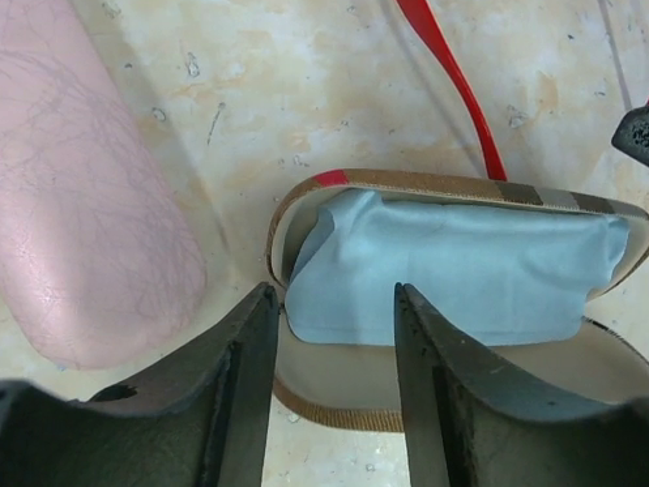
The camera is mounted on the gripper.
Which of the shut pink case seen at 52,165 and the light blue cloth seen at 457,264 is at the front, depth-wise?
The shut pink case.
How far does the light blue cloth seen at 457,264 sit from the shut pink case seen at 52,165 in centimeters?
14.5 cm.
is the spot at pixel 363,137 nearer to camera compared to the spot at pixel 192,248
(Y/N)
N.
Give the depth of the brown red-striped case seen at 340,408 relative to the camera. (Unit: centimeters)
16.1 cm.
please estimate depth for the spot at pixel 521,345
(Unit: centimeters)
21.8 cm.
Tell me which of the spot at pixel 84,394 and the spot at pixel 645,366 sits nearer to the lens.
The spot at pixel 84,394.
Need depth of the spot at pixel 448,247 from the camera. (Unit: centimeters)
19.3 cm.
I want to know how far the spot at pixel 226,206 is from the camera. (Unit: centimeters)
20.6 cm.
